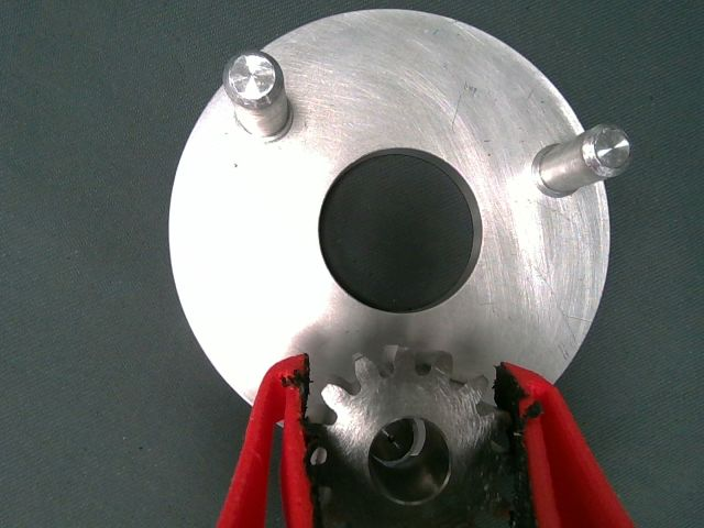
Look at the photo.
Query: In this photo, does the surface at x=147, y=272 lie less than 5.5cm from the point the shot was taken from?
Result: No.
Query: closest to cam between the carrier disc at pixel x=275, y=275 and the surface at x=666, y=502?
Result: The carrier disc at pixel x=275, y=275.
Query: How far would I have to move to get from the surface at x=339, y=383 to the carrier disc at pixel x=275, y=275 in a straight line, in cm?
Result: About 4.7cm.
